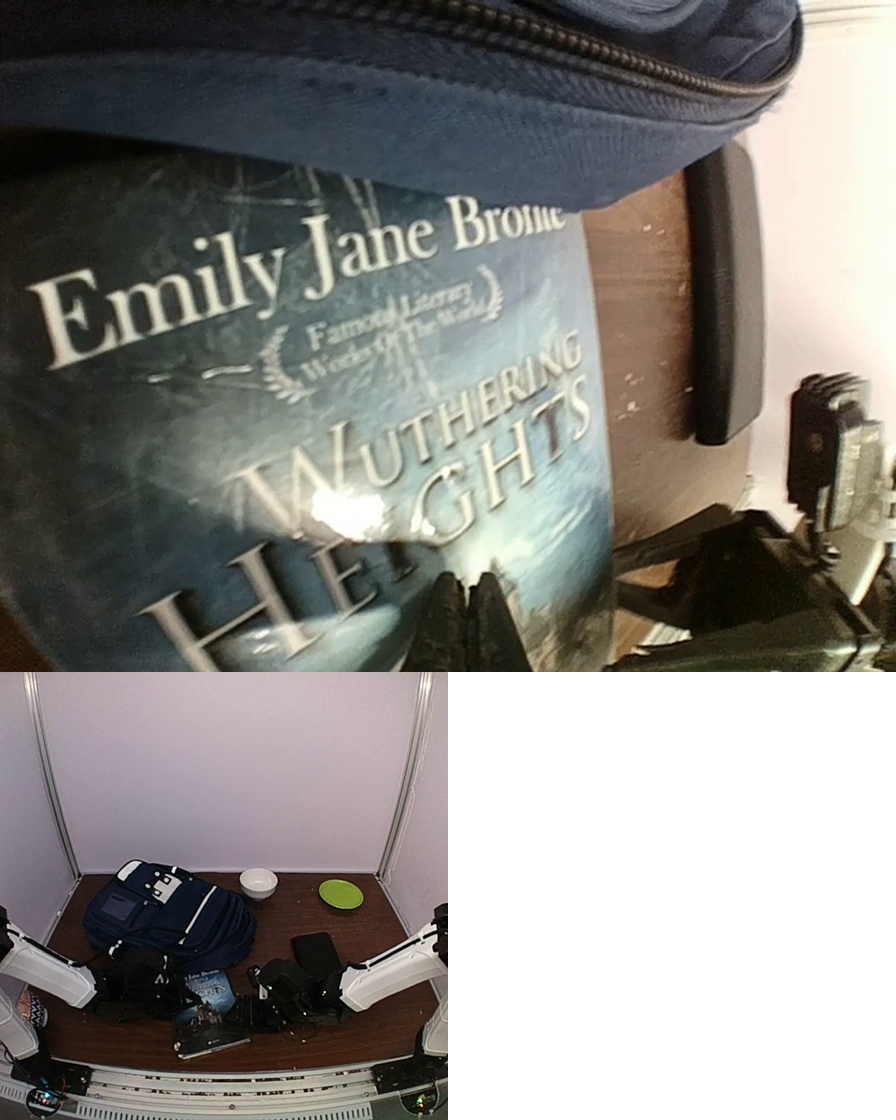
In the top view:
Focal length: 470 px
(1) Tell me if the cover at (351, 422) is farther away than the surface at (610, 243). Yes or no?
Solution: No.
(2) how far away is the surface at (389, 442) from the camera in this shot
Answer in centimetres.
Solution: 8.2
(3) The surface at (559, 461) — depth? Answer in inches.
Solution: 4.6
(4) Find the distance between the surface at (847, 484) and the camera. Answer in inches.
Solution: 4.8
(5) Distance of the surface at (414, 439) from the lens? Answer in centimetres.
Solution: 8.5
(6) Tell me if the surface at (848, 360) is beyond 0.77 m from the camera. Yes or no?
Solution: No.
